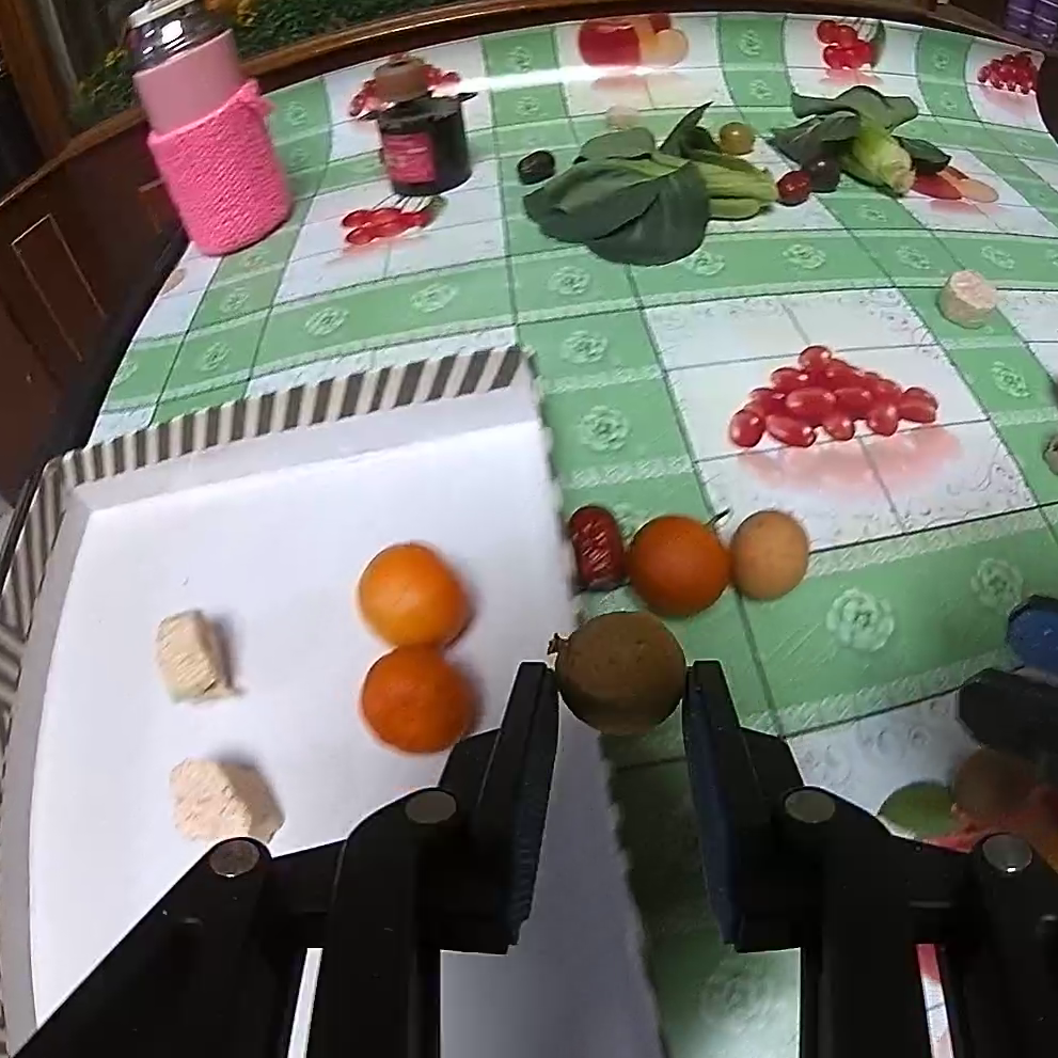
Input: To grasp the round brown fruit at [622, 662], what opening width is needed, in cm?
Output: 2.3cm or so.
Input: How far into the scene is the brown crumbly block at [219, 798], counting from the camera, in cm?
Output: Estimated at 15.0cm.
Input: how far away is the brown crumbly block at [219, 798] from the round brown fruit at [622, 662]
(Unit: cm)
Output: Roughly 13.2cm.
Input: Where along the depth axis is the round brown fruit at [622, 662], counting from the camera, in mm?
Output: The round brown fruit at [622, 662] sits about 114mm away.
